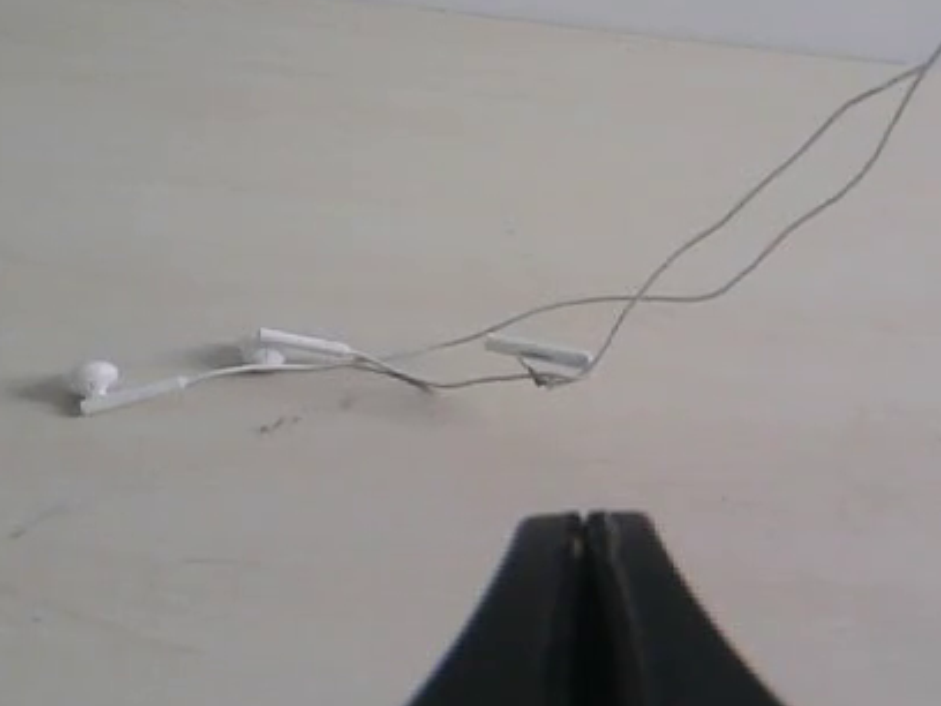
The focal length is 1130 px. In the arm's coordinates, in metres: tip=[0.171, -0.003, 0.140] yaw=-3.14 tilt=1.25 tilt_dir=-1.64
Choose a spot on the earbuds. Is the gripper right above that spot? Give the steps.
Earbuds: pixel (98, 381)
Where the gripper would land: below the picture
Gap right in the picture ≈ -0.126 m
Gap up in the picture ≈ 0.205 m
Picture right, in the arm's axes = (cos(yaw), sin(yaw)) = (cos(-3.14), sin(-3.14)) = (-1.000, -0.002)
Picture up, in the arm's axes = (-sin(yaw), cos(yaw)) = (0.002, -1.000)
Move = gap right × picture right + gap up × picture up = -0.126 × (-1.000, -0.002) + 0.205 × (0.002, -1.000) = (0.126, -0.205) m
Target = tip + move = (0.171, -0.003) + (0.126, -0.205) = (0.297, -0.208) m
Distance to move = √(0.126² + (-0.205)²) = 0.241 m
Lined up (within 0.02 m)? 0.241 ≥ 0.02, so no
